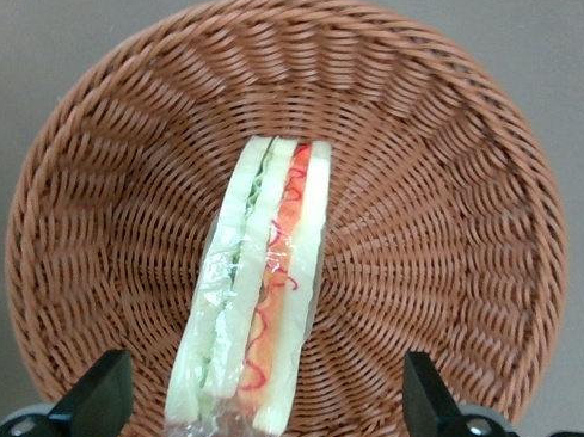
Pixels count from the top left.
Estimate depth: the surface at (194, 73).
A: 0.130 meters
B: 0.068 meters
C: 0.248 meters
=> C
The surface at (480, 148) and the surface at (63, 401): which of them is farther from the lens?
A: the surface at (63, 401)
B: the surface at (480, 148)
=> B
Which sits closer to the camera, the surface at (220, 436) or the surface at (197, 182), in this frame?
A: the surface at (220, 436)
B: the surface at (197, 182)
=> A
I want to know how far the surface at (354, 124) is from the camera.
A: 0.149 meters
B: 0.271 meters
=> B
